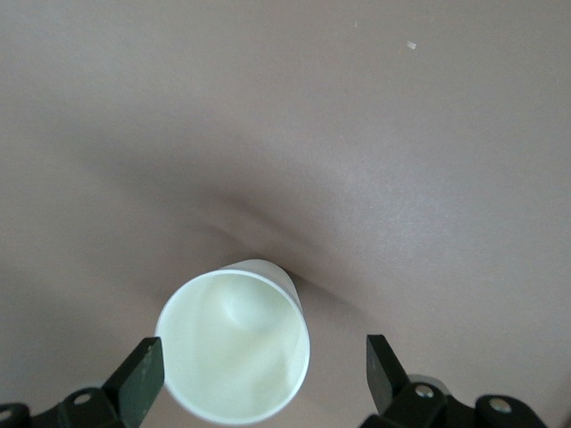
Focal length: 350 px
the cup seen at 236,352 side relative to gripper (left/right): left
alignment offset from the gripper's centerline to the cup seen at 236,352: left: 20 mm / down: 29 mm
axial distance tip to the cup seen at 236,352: 42 mm
